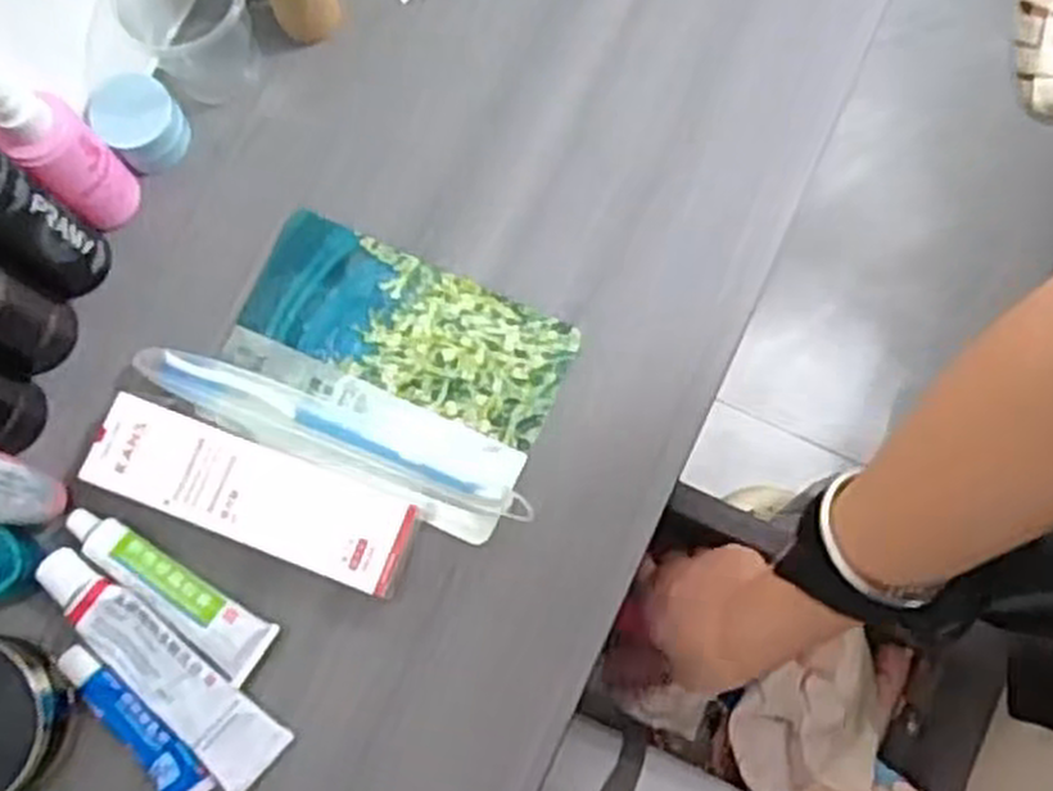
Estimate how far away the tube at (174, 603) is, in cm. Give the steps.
Edges: (64, 526), (263, 658)
Physical span ≈ 11.4 cm
Apparent span = sqrt((263 - 64)^2 + (658 - 526)^2) = 239 px
Focal length ≈ 1020 px
Depth = focal length * physical span / apparent span = 1020 * 11.4 / 239 = 48.7 cm
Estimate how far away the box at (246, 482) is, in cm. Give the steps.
Edges: (100, 431), (406, 554)
Physical span ≈ 16.0 cm
Apparent span = sqrt((406 - 100)^2 + (554 - 431)^2) = 330 px
Depth = focal length * physical span / apparent span = 1020 * 16.0 / 330 = 49.5 cm
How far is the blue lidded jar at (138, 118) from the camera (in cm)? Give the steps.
Edges: (103, 82), (181, 160)
Physical span ≈ 5.9 cm
Apparent span = sqrt((181 - 103)^2 + (160 - 82)^2) = 110 px
Depth = focal length * physical span / apparent span = 1020 * 5.9 / 110 = 54.7 cm
